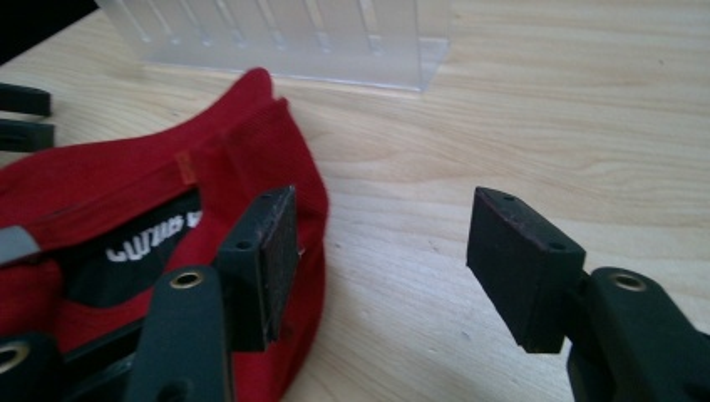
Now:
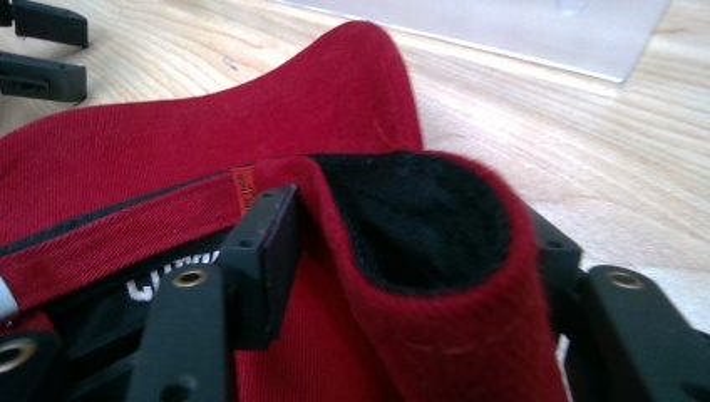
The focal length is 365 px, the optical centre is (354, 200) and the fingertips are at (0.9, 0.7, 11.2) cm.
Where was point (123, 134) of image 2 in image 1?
[94, 161]
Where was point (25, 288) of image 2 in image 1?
[42, 240]
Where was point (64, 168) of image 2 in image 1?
[54, 182]
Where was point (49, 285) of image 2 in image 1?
[56, 241]
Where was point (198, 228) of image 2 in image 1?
[158, 198]
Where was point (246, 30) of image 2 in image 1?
[183, 90]
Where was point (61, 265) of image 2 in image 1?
[60, 231]
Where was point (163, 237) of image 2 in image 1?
[133, 207]
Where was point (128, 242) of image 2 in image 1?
[109, 213]
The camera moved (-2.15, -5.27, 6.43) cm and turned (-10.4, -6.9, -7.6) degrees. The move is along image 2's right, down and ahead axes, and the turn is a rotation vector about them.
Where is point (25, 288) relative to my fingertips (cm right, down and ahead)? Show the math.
In image 1: (42, 240)
Lens distortion: small
With the camera's turn undone = (42, 240) rotated by (10.4, 6.9, 7.6) degrees = (111, 138)
Shift in y = 138 - 288 = -150 px
Pixels from centre = 138 - 200 = -62 px
Depth = (focal length * move down - pixels from centre * move ahead) / shift = (365 * (-5.27) - (-62) * 6.43) / (-150) = (-1923.55 - (-398.66)) / (-150) = -1524.89 / (-150) = 10.2 cm
Right of the camera = (x - centre x) * depth / focal length = (25 - 354) * 10.2 / 365 = -9.2 cm
Down from the camera = (y - centre y) * depth / focal length = (288 - 200) * 10.2 / 365 = 2.5 cm
From the fingertips = (right, down, depth) - fingertips = (-9.2, 2.5, 10.2) - (0.9, 0.7, 11.2) = (-10.1, 1.8, -1.0) cm
Between the fingers? no
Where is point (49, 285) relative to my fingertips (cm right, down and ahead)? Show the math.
In image 1: (56, 241)
Lens distortion: small
With the camera's turn undone = (56, 241) rotated by (10.4, 6.9, 7.6) degrees = (123, 140)
Shift in y = 140 - 285 = -145 px
Pixels from centre = 140 - 200 = -60 px
Depth = (focal length * move down - pixels from centre * move ahead) / shift = (365 * (-5.27) - (-60) * 6.43) / (-145) = (-1923.55 - (-385.8)) / (-145) = -1537.75 / (-145) = 10.6 cm
Right of the camera = (x - centre x) * depth / focal length = (49 - 354) * 10.6 / 365 = -8.9 cm
Down from the camera = (y - centre y) * depth / focal length = (285 - 200) * 10.6 / 365 = 2.5 cm
From the fingertips = (right, down, depth) - fingertips = (-8.9, 2.5, 10.6) - (0.9, 0.7, 11.2) = (-9.8, 1.8, -0.6) cm
Between the fingers? no
